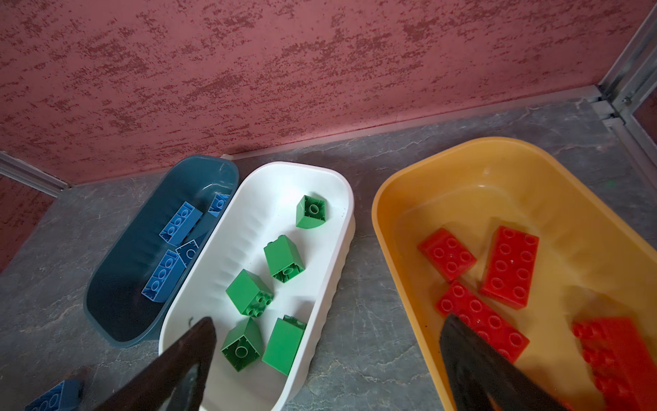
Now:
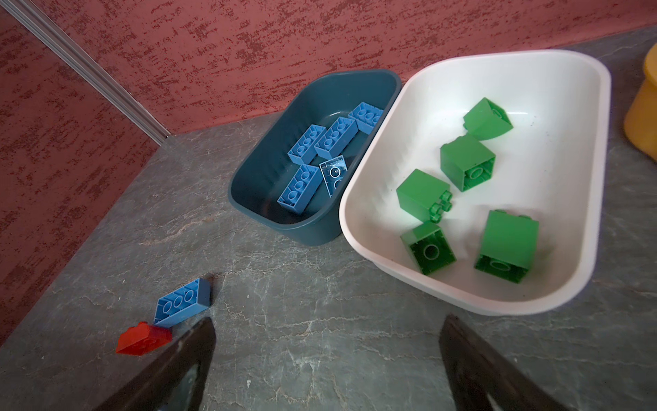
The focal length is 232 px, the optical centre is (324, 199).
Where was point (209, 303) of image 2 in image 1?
[78, 401]
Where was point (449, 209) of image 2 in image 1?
[268, 302]
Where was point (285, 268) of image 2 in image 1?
[147, 359]
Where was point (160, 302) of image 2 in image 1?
[27, 408]
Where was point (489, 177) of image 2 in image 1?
[302, 269]
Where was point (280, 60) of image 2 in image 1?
[156, 129]
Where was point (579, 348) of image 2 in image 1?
out of view
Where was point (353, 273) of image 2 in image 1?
hidden
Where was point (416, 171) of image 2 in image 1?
[242, 271]
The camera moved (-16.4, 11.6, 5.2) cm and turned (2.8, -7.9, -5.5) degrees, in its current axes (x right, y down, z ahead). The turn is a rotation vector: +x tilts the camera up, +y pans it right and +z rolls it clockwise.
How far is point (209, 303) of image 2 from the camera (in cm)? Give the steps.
Same point in image 1: (78, 401)
Lens distortion: small, but non-square pixels can throw off triangulation
Depth: about 29.0 cm
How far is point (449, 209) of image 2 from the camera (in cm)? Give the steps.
Same point in image 1: (268, 302)
Lens distortion: small
With the camera's turn undone = (268, 302) rotated by (-2.8, 7.9, 5.5) degrees = (290, 309)
Shift in x = 290 - 449 = -159 px
Pixels from centre = 290 - 324 = -34 px
Depth = (focal length * move right - pixels from centre * move ahead) / shift = (232 * (-16.4) - (-34) * 5.2) / (-159) = (-3804.8 - (-176.8)) / (-159) = -3628 / (-159) = 22.8 cm
